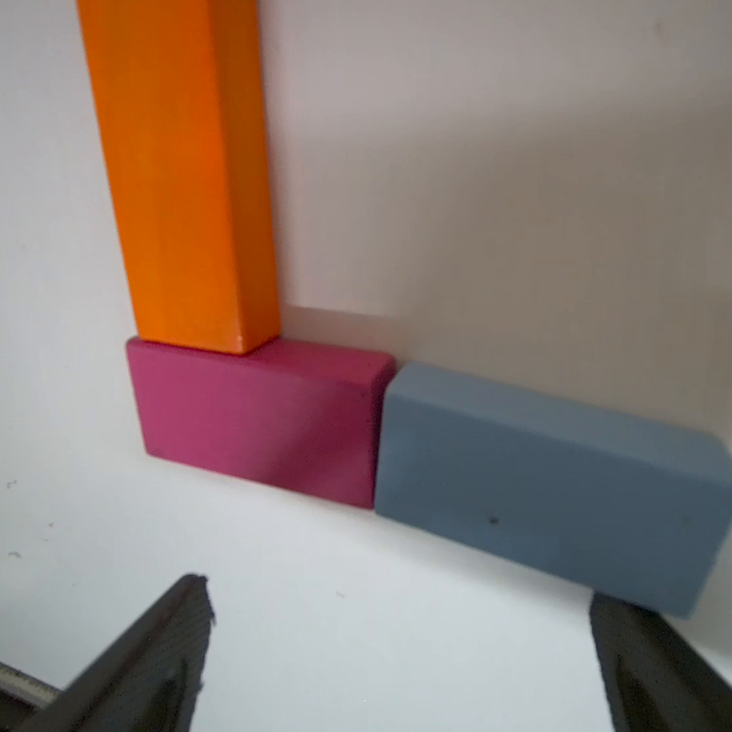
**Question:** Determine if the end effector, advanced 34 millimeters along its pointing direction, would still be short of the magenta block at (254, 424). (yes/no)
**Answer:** No

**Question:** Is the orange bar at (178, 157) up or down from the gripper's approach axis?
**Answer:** Up

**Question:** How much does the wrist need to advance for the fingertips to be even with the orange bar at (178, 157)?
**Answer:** 2.8 centimeters

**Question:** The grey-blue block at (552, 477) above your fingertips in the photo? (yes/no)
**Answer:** Yes

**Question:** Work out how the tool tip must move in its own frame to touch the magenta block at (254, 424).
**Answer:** Left: 3.1 centimeters, up: 3.1 centimeters, forward: 1.8 centimeters

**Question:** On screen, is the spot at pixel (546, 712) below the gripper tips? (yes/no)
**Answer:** Yes

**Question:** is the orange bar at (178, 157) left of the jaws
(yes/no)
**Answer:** Yes

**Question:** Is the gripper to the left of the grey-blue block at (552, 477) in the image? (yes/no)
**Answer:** Yes

